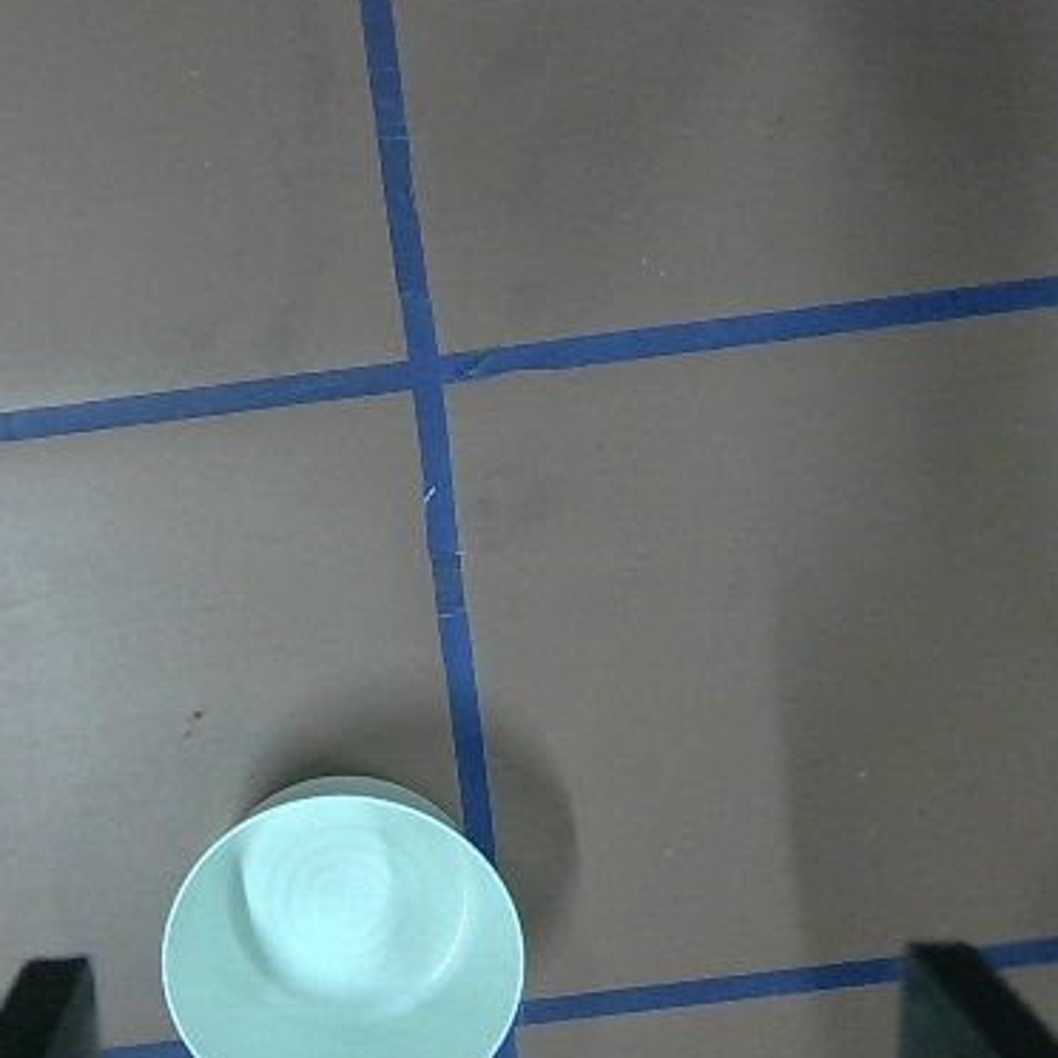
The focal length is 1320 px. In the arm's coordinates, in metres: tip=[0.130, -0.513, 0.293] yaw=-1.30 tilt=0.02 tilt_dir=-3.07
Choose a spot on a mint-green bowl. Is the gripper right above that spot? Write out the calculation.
Mint-green bowl: at (339, 954)
Going straight down, the gripper lands at: (433, 562)
Error right in the image ≈ -0.036 m
Error up in the image ≈ -0.144 m
Image right, in the arm's axes = (cos(yaw), sin(yaw)) = (cos(-1.30), sin(-1.30)) = (0.267, -0.964)
Image up, in the arm's axes = (-sin(yaw), cos(yaw)) = (0.964, 0.267)
Move = error right × image right + error up × image up = -0.036 × (0.267, -0.964) + (-0.144) × (0.964, 0.267) = (-0.148, -0.004) m
Goal = tip + move = (0.130, -0.513) + (-0.148, -0.004) = (-0.018, -0.517) m
Distance to move = √((-0.148)² + (-0.004)²) = 0.148 m
Lined up (within 0.02 m)? 0.148 ≥ 0.02, so no
